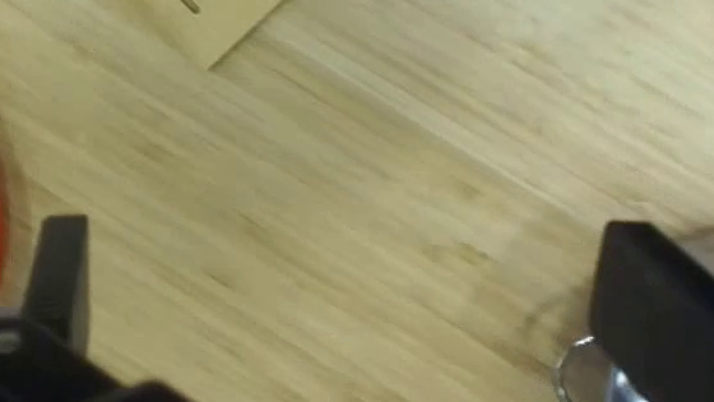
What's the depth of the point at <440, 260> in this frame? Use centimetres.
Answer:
Approximately 45.1 cm.
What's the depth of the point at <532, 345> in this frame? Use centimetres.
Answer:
Approximately 46.4 cm.
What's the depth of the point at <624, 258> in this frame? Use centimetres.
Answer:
Approximately 16.3 cm.
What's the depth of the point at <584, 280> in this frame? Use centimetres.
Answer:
Approximately 44.7 cm.
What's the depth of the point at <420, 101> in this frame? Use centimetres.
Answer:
Approximately 42.0 cm.
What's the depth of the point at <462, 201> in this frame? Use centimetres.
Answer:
Approximately 43.7 cm.
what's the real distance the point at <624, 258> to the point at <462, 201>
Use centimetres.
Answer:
Approximately 27.4 cm.
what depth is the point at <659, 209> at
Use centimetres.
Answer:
Approximately 42.9 cm.
